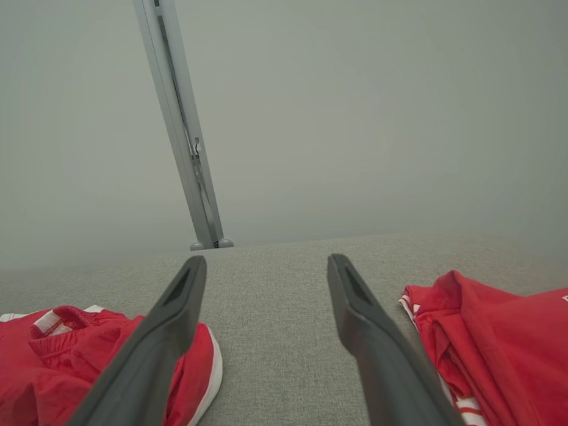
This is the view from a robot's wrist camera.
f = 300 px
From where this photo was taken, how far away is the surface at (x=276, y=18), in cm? 59.9
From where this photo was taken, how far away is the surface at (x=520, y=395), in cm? 17.7
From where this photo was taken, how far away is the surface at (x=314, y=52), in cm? 61.9
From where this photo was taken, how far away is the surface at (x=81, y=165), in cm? 70.8
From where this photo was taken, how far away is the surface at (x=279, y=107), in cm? 66.0
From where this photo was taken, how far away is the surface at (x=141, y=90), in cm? 64.3
